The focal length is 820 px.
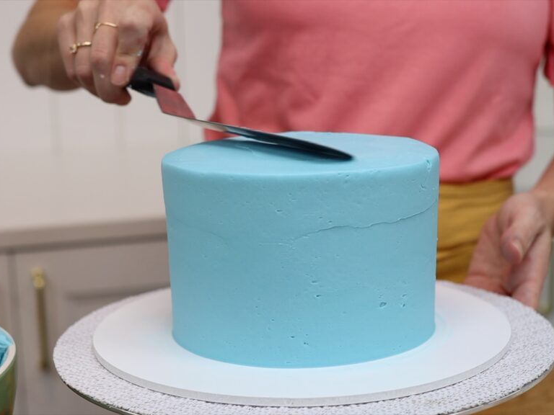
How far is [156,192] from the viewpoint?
48.4 inches

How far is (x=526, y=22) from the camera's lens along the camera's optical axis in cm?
81

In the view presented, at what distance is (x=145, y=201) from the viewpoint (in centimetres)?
119

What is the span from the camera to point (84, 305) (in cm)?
119

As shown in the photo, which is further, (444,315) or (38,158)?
(38,158)

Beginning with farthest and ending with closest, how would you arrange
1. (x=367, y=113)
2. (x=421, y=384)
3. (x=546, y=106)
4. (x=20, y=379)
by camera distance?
1. (x=546, y=106)
2. (x=20, y=379)
3. (x=367, y=113)
4. (x=421, y=384)

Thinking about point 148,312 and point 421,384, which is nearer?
point 421,384

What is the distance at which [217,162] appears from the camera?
536 millimetres

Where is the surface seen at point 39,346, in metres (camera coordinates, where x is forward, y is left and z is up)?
(1.17, 0.34, -0.20)

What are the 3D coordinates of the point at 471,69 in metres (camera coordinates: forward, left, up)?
(0.83, -0.20, 0.14)

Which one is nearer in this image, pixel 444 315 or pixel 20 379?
pixel 444 315

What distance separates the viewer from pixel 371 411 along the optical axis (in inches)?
17.8

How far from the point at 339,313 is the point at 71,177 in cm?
93

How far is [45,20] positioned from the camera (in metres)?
0.80

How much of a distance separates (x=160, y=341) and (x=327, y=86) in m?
0.36

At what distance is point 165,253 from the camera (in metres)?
1.17

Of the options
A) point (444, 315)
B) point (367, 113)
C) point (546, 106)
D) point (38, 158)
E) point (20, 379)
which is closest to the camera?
point (444, 315)

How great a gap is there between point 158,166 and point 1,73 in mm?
331

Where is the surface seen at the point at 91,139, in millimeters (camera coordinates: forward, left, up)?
(1542, 351, 129)

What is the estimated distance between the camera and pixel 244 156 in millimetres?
550

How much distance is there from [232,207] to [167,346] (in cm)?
12

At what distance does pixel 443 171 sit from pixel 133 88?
1.13 feet

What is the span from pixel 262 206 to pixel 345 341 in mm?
104
